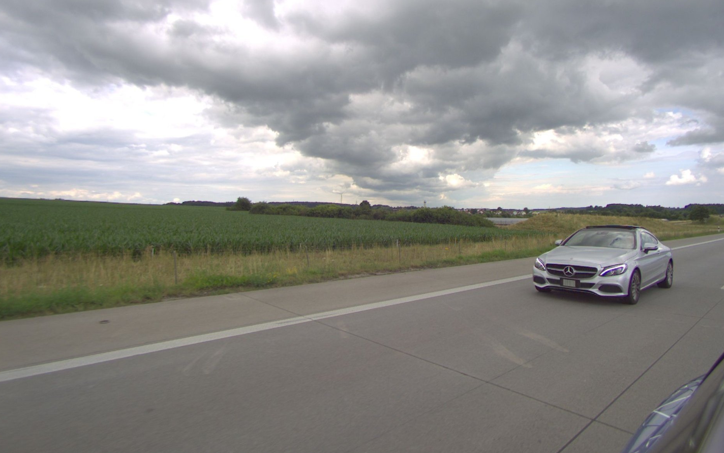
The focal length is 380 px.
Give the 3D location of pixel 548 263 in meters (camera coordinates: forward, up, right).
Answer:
(8.17, -0.74, 3.92)

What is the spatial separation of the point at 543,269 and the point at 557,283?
479 mm

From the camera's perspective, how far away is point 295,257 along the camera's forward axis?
23960mm

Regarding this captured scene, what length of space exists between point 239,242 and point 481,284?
60.3 feet

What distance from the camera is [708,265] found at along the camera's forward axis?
1337cm

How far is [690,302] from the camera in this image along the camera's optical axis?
23.5ft

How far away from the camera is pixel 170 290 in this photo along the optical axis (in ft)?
25.4

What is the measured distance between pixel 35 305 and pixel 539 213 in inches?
3015

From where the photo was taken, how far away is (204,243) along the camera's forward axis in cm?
2297

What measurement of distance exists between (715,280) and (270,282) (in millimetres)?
11336

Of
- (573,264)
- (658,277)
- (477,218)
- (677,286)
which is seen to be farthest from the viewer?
(477,218)

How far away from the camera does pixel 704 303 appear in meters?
7.18

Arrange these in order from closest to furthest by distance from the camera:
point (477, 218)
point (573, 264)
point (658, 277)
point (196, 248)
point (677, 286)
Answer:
point (573, 264)
point (658, 277)
point (677, 286)
point (196, 248)
point (477, 218)

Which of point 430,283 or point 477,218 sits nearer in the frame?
point 430,283

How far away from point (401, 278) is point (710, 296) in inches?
252

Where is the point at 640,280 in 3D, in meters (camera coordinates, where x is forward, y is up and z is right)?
(7.14, -0.94, 5.10)

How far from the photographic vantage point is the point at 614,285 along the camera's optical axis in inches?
283

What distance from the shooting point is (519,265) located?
13.2m

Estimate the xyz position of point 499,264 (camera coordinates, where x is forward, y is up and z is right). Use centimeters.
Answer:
(1349, -126, 479)

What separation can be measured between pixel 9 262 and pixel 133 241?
16.8 ft

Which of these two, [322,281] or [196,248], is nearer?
[322,281]

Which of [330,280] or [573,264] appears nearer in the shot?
[573,264]

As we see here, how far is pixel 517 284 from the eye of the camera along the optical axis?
30.1 feet
